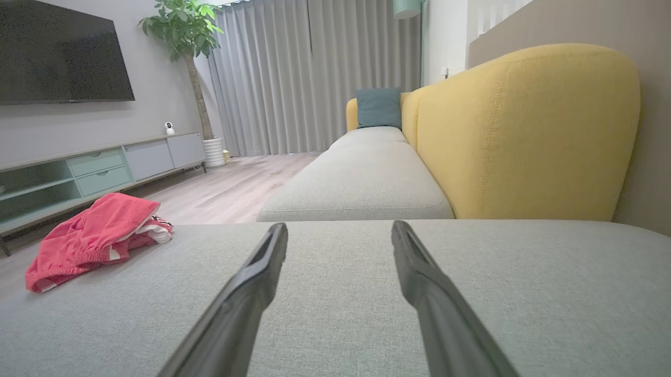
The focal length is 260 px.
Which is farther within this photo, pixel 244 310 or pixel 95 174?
pixel 95 174

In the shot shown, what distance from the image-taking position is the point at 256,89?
3.773m

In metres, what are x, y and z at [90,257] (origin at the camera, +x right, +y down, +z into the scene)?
(-0.387, 0.076, 0.393)

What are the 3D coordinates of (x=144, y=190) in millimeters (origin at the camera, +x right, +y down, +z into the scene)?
(-1964, -196, 2617)

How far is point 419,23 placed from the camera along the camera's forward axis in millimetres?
3199

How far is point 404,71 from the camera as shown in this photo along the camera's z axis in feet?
11.194

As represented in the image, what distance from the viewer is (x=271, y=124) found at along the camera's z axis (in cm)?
392.2

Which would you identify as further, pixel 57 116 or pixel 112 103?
pixel 112 103

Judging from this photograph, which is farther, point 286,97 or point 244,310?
point 286,97

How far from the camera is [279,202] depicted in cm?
76.1

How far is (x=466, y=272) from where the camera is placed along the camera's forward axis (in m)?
0.315

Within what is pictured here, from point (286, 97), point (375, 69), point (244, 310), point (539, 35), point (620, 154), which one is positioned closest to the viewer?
point (244, 310)

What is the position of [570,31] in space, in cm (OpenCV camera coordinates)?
(65.3, -49.7, 67.9)

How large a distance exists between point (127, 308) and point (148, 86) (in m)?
3.330

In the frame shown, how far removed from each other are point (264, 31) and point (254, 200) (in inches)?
113.10

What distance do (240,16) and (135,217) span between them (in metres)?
4.139

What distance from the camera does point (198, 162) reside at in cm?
305.5

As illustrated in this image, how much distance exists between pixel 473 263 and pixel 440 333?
1.010 feet

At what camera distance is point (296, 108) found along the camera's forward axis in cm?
378.4

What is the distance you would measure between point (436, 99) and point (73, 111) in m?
2.783

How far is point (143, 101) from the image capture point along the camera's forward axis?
267.4 centimetres

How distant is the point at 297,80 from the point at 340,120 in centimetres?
82.4

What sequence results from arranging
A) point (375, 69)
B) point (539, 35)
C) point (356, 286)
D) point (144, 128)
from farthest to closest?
1. point (375, 69)
2. point (144, 128)
3. point (539, 35)
4. point (356, 286)
